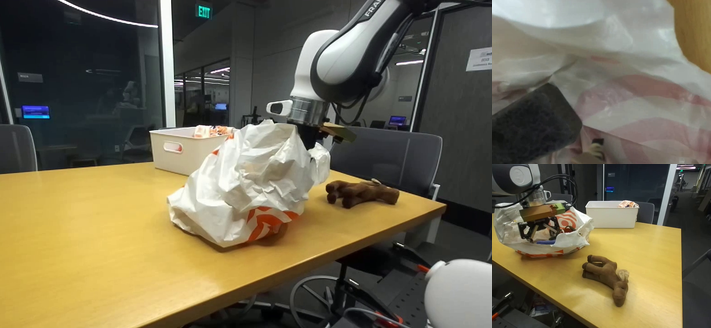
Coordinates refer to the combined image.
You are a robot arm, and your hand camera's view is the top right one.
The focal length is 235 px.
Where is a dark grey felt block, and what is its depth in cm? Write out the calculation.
Pixel: (513, 135)
Edges: (496, 112), (527, 163)
Apparent span = sqrt((527 - 496)^2 + (163 - 112)^2) = 60 px
Real span: about 4.9 cm
Depth = focal length * real span / apparent span = 235 * 4.9 / 60 = 19.2 cm
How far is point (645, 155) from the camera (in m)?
0.231
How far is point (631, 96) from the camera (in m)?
0.214
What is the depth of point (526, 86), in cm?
20.2
